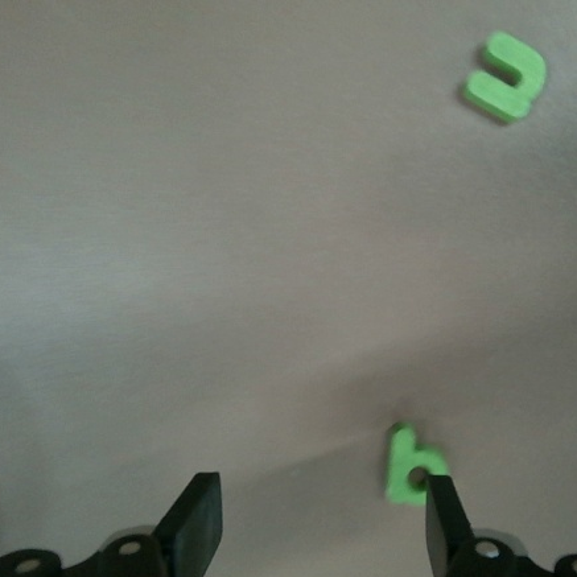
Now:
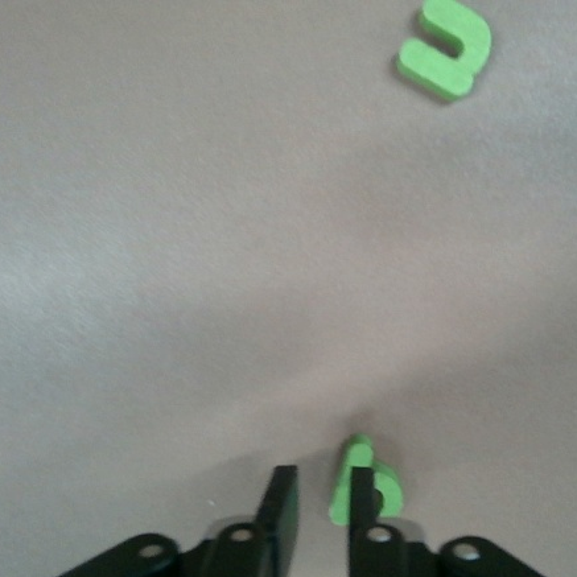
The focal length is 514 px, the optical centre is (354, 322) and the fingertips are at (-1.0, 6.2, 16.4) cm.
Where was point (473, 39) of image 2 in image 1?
[530, 70]
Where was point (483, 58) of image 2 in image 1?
[539, 86]
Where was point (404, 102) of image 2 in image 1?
[469, 123]
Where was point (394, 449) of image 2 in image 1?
[438, 430]
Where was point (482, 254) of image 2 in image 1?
[533, 253]
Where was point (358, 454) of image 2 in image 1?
[403, 438]
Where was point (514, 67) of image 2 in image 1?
[563, 93]
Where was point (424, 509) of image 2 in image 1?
[470, 482]
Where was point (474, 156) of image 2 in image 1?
[528, 169]
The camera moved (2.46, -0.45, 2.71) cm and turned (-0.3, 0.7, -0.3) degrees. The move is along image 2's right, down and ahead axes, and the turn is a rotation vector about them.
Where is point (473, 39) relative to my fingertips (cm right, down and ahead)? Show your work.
Same point in image 1: (530, 70)
Lens distortion: small
Without the rotation = (530, 70) rotated by (0.3, -0.7, 0.3) degrees = (525, 69)
Parallax in x = 525 - 473 = 52 px
Pixels from centre = 525 - 354 = 171 px
Depth = (focal length * move right - pixels from centre * move ahead) / parallax = (514 * 2.46 - 171 * 2.71) / 52 = (1264.44 - 463.41) / 52 = 801.03 / 52 = 15.4 cm
Right of the camera = (x - centre x) * depth / focal length = (473 - 354) * 15.4 / 514 = 3.6 cm
Down from the camera = (y - centre y) * depth / focal length = (39 - 322) * 15.4 / 514 = -8.5 cm
From the fingertips = (right, down, depth) - fingertips = (3.6, -8.5, 15.4) - (-1.0, 6.2, 16.4) = (4.6, -14.7, -1.0) cm
Between the fingers? no
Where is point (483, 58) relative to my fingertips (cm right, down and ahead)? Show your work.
Same point in image 1: (539, 86)
Lens distortion: small
Without the rotation = (539, 86) rotated by (0.3, -0.7, 0.3) degrees = (534, 85)
Parallax in x = 534 - 483 = 51 px
Pixels from centre = 534 - 354 = 180 px
Depth = (focal length * move right - pixels from centre * move ahead) / parallax = (514 * 2.46 - 180 * 2.71) / 51 = (1264.44 - 487.8) / 51 = 776.64 / 51 = 15.2 cm
Right of the camera = (x - centre x) * depth / focal length = (483 - 354) * 15.2 / 514 = 3.8 cm
Down from the camera = (y - centre y) * depth / focal length = (58 - 322) * 15.2 / 514 = -7.8 cm
From the fingertips = (right, down, depth) - fingertips = (3.8, -7.8, 15.2) - (-1.0, 6.2, 16.4) = (4.8, -14.0, -1.2) cm
Between the fingers? no
